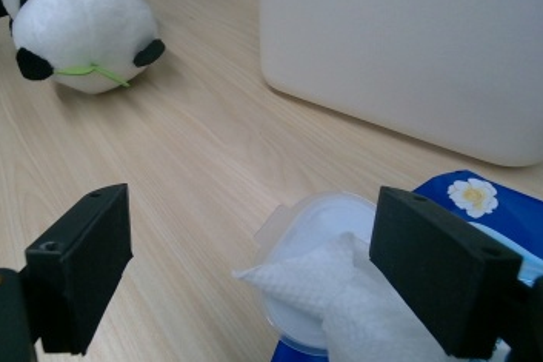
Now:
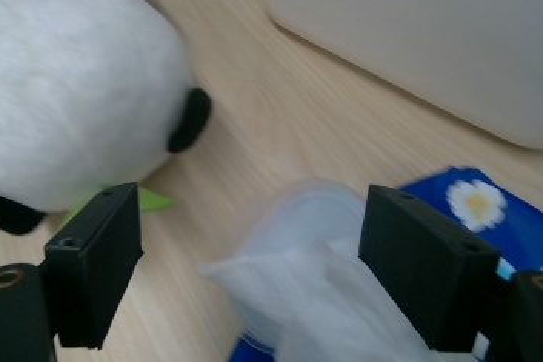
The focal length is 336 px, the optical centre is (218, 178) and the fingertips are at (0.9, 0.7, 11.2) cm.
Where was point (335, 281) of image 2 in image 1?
[364, 268]
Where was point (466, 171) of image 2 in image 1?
[459, 172]
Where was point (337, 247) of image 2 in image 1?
[357, 243]
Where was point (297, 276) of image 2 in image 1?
[327, 270]
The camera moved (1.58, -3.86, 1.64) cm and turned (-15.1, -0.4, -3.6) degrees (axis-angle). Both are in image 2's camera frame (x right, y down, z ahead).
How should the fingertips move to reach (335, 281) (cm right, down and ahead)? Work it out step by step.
In image 1: (364, 268)
Lens distortion: small
With the camera's turn undone = (364, 268) rotated by (15.1, 0.4, 3.6) degrees = (358, 186)
Disparity in y = 186 - 281 = -95 px
Pixels from centre = 186 - 178 = 8 px
Depth = (focal length × move down - pixels from centre × move ahead) / disparity = (336 × (-3.86) - 8 × 1.64) / (-95) = (-1296.96 - 13.12) / (-95) = -1310.08 / (-95) = 13.8 cm
Right of the camera = (x - centre x) × depth / focal length = (335 - 218) × 13.8 / 336 = 4.8 cm
Down from the camera = (y - centre y) × depth / focal length = (281 - 178) × 13.8 / 336 = 4.2 cm
Offset = (right, down, depth) - fingertips = (4.8, 4.2, 13.8) - (0.9, 0.7, 11.2) = (3.9, 3.5, 2.6) cm
Between the fingers? no
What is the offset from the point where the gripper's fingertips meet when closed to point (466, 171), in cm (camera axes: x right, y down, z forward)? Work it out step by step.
In image 1: (459, 172)
Lens distortion: small
With the camera's turn undone = (459, 172) rotated by (15.1, 0.4, 3.6) degrees = (474, 97)
Disparity in y = 97 - 171 = -74 px
Pixels from centre = 97 - 178 = -81 px
Depth = (focal length × move down - pixels from centre × move ahead) / disparity = (336 × (-3.86) - (-81) × 1.64) / (-74) = (-1296.96 - (-132.84)) / (-74) = -1164.12 / (-74) = 15.7 cm
Right of the camera = (x - centre x) × depth / focal length = (466 - 218) × 15.7 / 336 = 11.6 cm
Down from the camera = (y - centre y) × depth / focal length = (171 - 178) × 15.7 / 336 = -0.3 cm
Offset = (right, down, depth) - fingertips = (11.6, -0.3, 15.7) - (0.9, 0.7, 11.2) = (10.7, -1.0, 4.5) cm
Between the fingers? no
